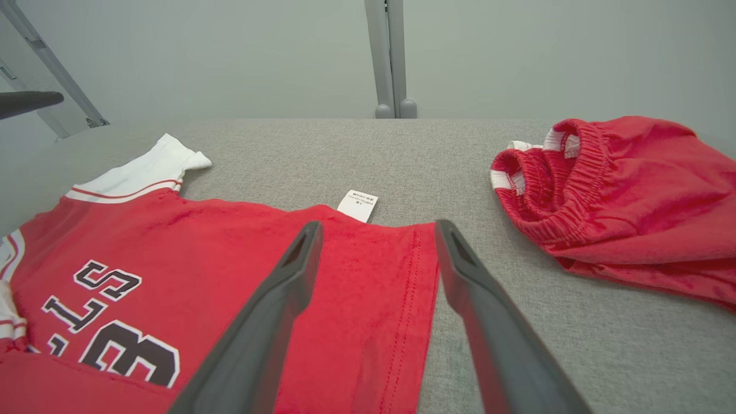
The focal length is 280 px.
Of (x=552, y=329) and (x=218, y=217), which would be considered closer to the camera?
(x=552, y=329)

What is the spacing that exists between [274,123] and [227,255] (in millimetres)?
236

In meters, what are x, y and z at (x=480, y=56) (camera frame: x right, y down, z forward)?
(0.226, -0.293, 0.556)

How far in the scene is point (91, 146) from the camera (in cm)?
42.6

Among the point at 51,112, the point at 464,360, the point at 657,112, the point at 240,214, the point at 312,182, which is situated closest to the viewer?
the point at 464,360

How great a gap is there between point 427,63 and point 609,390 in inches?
23.49

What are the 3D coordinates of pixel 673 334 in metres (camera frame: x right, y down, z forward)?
(0.166, 0.071, 0.143)

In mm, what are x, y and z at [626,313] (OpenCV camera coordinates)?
(147, 62, 154)

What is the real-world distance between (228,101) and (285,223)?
2.202ft

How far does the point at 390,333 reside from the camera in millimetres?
161

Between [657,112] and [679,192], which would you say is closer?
[679,192]

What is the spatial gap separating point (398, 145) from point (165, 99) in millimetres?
816

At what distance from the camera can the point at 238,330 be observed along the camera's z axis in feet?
0.205

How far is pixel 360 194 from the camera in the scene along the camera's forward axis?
0.239 m

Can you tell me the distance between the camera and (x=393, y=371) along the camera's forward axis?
14.7cm

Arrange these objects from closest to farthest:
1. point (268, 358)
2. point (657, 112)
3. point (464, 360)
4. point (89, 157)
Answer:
point (268, 358), point (464, 360), point (89, 157), point (657, 112)

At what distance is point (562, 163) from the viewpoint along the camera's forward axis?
213 mm

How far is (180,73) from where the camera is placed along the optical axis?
0.720 meters

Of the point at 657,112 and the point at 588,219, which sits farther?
the point at 657,112

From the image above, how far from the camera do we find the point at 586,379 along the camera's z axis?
136 millimetres

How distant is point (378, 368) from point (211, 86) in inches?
31.99

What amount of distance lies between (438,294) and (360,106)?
58.1 centimetres

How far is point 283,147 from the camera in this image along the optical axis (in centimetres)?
32.9
